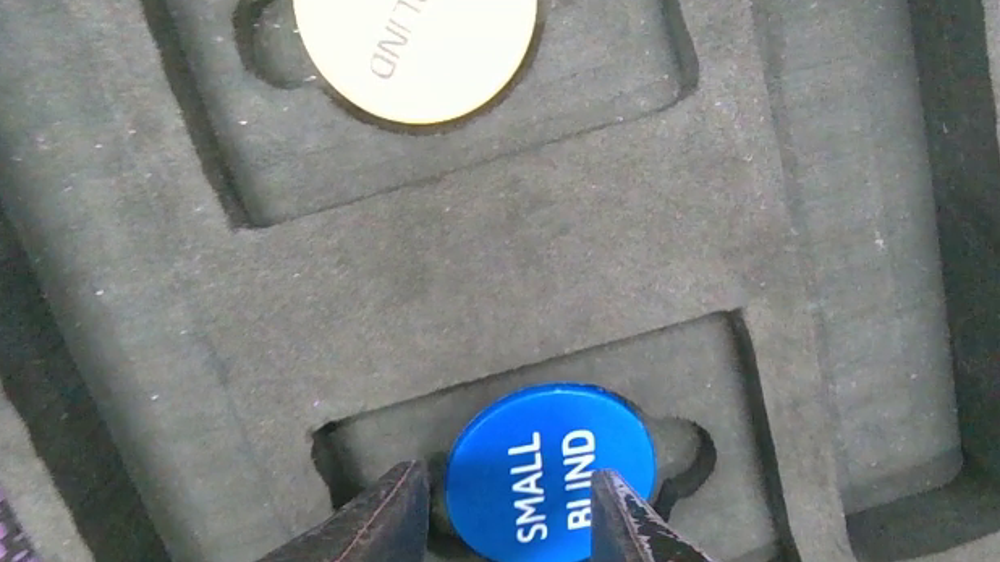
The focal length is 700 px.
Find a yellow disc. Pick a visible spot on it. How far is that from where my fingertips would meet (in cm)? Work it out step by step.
Where the fingertips would meet: pixel (508, 480), depth: about 14.8 cm
Yellow disc: pixel (415, 38), depth: about 14.0 cm
Forward = object depth - fingertip depth = 14.0 - 14.8 = -0.8 cm
Right of the fingertips: about -1.9 cm
Down from the fingertips: about -9.0 cm
Straight-line distance = sqrt(forward^2 + right^2 + down^2) = sqrt((-0.8)^2 + (-1.9)^2 + (-9.0)^2) = 9.2 cm
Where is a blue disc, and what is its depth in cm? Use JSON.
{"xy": [549, 475], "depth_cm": 15.6}
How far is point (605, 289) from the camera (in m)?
0.137
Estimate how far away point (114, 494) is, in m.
0.156
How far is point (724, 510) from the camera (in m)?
0.163
